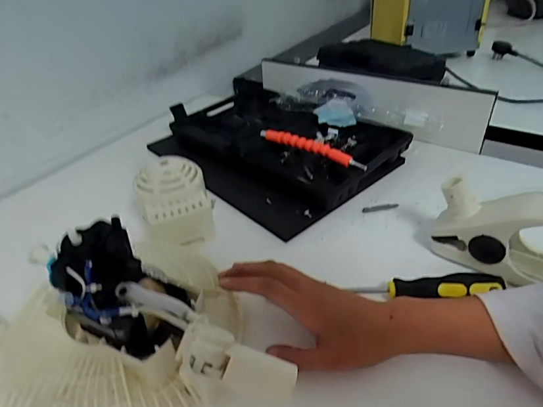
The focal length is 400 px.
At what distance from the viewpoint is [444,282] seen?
37.8 centimetres

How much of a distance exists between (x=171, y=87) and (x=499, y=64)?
699 millimetres

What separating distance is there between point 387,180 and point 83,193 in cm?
47.1

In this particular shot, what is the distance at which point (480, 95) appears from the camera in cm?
57.6

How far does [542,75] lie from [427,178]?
0.406 m

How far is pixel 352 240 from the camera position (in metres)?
0.471

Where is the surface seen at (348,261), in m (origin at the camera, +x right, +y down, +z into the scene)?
(0.090, 0.069, 0.472)

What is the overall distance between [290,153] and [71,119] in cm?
35.6

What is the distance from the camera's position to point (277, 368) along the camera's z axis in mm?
282

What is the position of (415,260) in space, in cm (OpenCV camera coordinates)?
(16.4, 6.5, 45.5)

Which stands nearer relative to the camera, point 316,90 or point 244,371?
point 244,371

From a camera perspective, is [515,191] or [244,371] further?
[515,191]

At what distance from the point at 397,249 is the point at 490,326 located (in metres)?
0.149

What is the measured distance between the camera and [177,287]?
34.3cm

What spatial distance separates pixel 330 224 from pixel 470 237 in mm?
152

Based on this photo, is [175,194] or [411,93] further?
[411,93]

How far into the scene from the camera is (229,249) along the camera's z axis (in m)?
0.492

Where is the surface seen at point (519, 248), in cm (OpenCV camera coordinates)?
(25.9, 4.7, 41.8)

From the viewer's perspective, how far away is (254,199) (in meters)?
0.525

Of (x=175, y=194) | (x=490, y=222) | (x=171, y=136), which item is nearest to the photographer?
(x=490, y=222)

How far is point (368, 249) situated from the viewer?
46.8cm

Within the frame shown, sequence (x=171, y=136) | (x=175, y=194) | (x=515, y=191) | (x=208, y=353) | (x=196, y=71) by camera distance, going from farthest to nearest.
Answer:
1. (x=196, y=71)
2. (x=171, y=136)
3. (x=515, y=191)
4. (x=175, y=194)
5. (x=208, y=353)

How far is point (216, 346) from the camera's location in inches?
10.56
